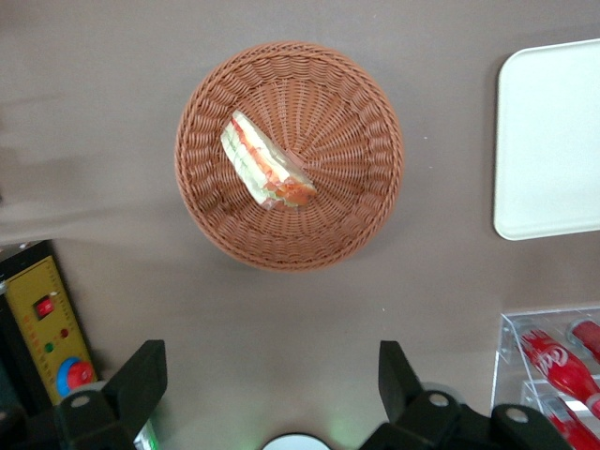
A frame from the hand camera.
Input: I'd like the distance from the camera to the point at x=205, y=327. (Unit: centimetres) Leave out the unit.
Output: 60.0
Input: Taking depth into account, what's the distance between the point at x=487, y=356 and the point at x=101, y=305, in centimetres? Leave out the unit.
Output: 65.0
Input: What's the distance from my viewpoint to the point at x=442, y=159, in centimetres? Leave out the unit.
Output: 52.0
